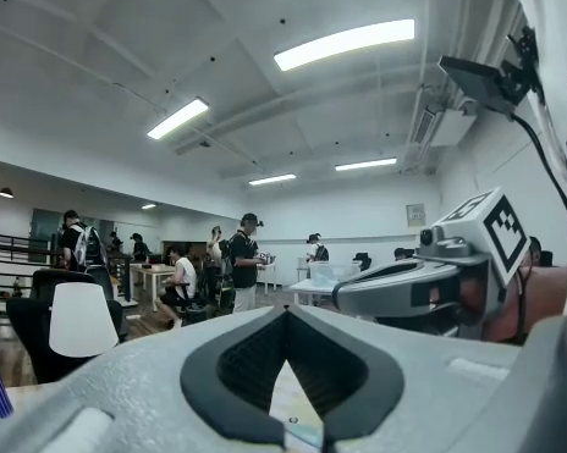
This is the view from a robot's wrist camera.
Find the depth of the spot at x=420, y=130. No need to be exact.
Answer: 2.23 m
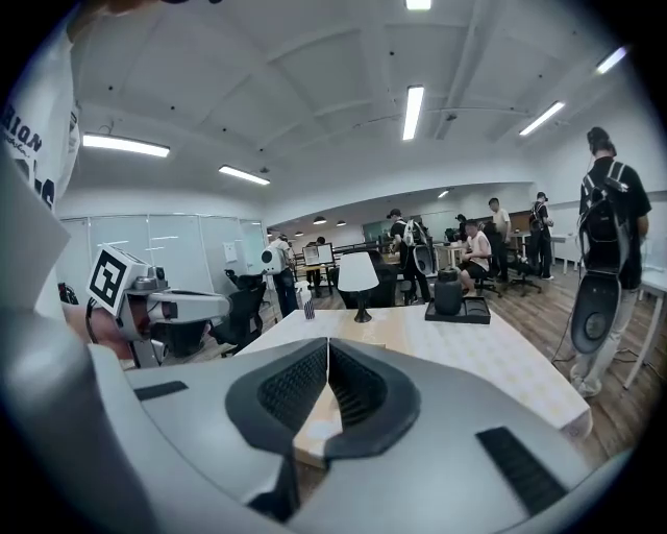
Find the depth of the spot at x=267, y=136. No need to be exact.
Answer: 2.64 m
